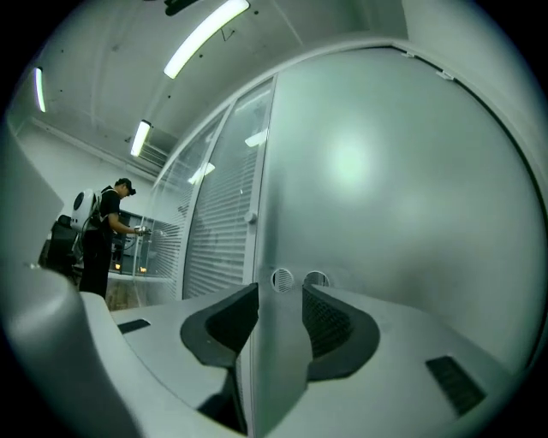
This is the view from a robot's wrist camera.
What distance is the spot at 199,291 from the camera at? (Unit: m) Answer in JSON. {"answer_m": 0.405}
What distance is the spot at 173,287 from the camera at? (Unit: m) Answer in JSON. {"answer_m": 0.537}
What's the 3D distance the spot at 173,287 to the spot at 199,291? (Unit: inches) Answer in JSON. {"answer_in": 12.1}
